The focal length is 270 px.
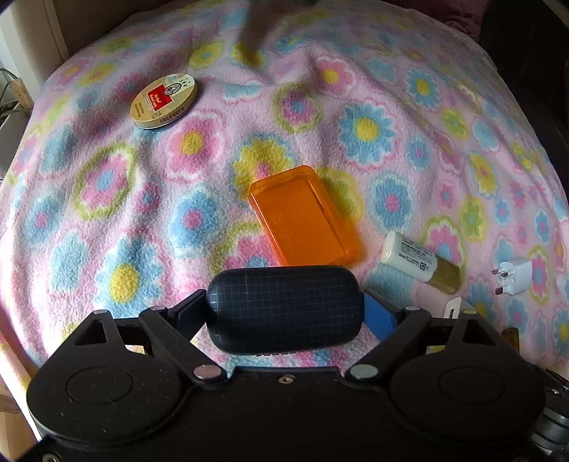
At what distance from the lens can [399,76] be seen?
0.284m

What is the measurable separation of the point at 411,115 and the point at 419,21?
0.519 m

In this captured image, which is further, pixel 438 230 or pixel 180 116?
pixel 438 230

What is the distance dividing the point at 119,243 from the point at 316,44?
307 mm

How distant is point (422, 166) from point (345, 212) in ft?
0.334

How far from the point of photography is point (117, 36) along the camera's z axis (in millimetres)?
257

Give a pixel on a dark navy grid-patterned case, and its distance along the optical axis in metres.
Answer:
(284, 310), 0.122 metres

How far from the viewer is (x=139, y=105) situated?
0.707 feet

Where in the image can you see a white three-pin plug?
(515, 277)

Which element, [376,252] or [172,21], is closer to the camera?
[376,252]

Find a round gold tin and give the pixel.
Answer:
(163, 101)

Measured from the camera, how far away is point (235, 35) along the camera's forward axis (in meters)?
0.262

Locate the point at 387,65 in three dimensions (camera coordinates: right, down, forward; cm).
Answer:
(13.4, -22.3, 28.6)

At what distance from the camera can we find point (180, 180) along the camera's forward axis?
0.682 ft

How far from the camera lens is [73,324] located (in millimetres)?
148

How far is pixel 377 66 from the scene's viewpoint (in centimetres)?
28.1

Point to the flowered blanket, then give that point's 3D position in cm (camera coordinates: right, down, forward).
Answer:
(106,184), at (-16.1, -4.2, 19.4)

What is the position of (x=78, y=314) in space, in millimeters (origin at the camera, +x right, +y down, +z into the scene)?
(-163, 65, 153)

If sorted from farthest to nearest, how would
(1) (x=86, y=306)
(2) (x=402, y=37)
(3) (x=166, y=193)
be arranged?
(2) (x=402, y=37), (3) (x=166, y=193), (1) (x=86, y=306)

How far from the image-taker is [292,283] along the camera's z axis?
0.128m

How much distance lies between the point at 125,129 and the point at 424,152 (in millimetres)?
305

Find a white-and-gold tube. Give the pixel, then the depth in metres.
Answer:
[419,260], 0.200 metres

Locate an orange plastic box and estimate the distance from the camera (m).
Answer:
(302, 220), 0.198 m
